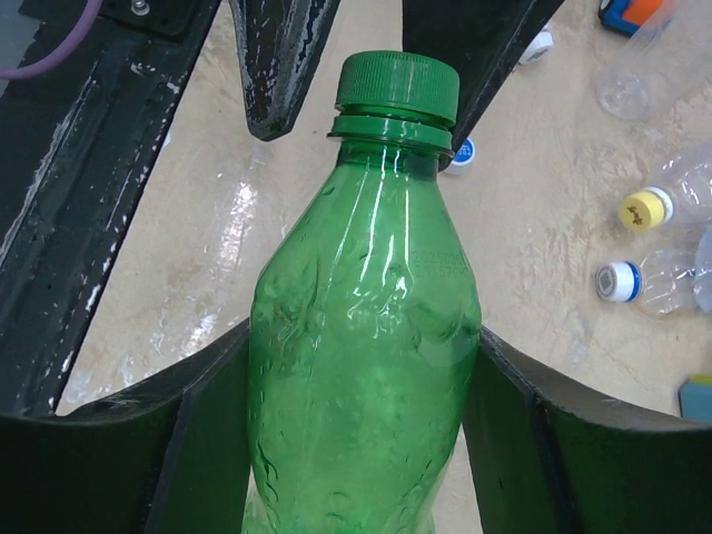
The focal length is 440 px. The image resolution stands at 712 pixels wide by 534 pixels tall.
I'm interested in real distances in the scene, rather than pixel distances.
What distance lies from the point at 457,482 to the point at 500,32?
0.279 metres

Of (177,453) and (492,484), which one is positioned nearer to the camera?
(177,453)

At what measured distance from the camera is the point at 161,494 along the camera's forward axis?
71mm

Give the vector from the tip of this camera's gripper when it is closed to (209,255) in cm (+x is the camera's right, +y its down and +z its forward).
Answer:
(-10.8, -3.1, 15.9)

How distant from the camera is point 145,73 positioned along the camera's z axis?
330mm

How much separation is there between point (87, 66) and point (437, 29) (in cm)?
31.4

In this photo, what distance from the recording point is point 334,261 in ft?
0.316

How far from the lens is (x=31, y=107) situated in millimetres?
307

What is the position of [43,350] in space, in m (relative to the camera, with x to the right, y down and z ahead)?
(-0.204, 0.049, 0.275)

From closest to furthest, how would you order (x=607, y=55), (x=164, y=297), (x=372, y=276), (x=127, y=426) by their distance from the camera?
(x=127, y=426) < (x=372, y=276) < (x=164, y=297) < (x=607, y=55)

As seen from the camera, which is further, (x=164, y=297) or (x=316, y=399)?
(x=164, y=297)

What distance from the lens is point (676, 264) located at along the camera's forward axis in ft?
1.144

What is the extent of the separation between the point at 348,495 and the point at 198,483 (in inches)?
1.31

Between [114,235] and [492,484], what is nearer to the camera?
[492,484]

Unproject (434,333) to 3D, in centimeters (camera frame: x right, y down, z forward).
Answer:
(1.6, 1.3, 9.8)

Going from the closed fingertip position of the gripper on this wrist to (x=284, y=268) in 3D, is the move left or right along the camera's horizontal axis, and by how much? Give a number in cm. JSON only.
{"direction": "left", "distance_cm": 1.8}

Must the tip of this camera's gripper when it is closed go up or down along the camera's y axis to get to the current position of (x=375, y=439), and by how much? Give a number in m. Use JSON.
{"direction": "down", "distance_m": 0.019}

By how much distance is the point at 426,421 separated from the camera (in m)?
0.100

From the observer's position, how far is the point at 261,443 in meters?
0.107

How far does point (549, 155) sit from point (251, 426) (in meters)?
0.349

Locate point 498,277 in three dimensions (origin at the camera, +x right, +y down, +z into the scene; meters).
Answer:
(0.104, 0.003, 0.338)

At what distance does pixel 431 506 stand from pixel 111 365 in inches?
9.74

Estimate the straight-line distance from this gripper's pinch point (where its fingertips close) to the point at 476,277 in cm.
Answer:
20.6

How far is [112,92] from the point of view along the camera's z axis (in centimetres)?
32.2

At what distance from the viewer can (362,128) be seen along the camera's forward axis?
9.7 cm

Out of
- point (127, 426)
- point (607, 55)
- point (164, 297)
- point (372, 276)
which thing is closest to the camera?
point (127, 426)

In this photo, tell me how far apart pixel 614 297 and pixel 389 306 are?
29.8cm
